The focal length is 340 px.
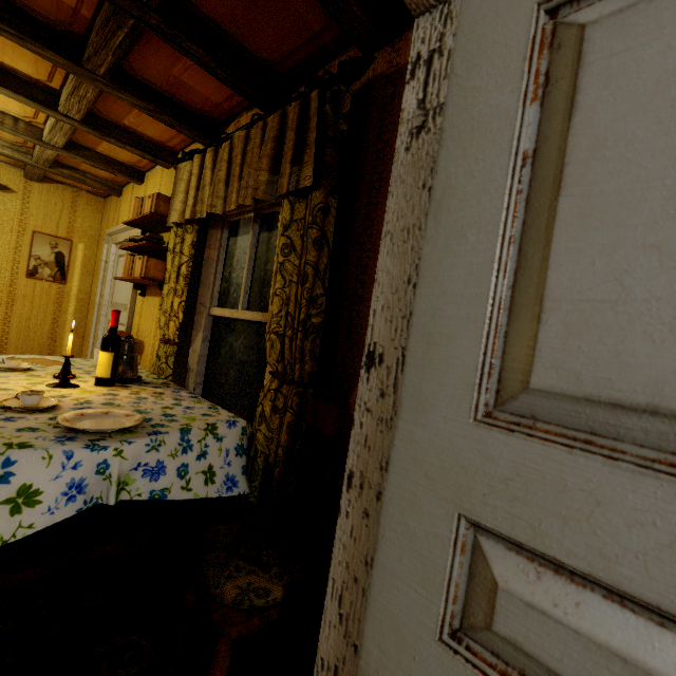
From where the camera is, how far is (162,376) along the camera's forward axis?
2570mm

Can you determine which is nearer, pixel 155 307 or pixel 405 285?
pixel 405 285

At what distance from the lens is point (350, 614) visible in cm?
71

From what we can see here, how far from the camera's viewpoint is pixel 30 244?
4.51 meters

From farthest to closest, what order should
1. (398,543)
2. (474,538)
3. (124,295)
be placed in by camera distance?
(124,295) > (398,543) > (474,538)

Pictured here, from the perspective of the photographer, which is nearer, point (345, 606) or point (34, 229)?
point (345, 606)

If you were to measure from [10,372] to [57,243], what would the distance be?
11.9 feet

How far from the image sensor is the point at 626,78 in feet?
1.52

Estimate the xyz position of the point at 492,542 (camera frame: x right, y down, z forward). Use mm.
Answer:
(245, 323, 534)

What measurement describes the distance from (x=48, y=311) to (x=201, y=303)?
369 cm

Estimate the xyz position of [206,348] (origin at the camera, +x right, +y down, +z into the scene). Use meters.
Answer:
(-1.01, 0.08, 2.59)

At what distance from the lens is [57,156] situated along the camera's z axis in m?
3.83

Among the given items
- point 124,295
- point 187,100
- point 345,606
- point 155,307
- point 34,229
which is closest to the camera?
point 345,606

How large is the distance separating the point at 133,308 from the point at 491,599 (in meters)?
4.03

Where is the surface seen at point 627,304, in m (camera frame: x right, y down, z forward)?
(0.38, -0.04, 0.44)

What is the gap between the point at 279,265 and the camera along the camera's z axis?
1704mm

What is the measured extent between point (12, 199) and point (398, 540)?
6.07m

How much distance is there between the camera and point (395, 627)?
0.61 metres

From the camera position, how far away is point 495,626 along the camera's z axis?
50 centimetres

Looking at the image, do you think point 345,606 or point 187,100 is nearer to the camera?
point 345,606

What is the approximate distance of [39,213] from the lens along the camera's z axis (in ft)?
14.9

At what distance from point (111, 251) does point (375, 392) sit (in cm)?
509

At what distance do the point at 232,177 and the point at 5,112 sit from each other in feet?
8.99
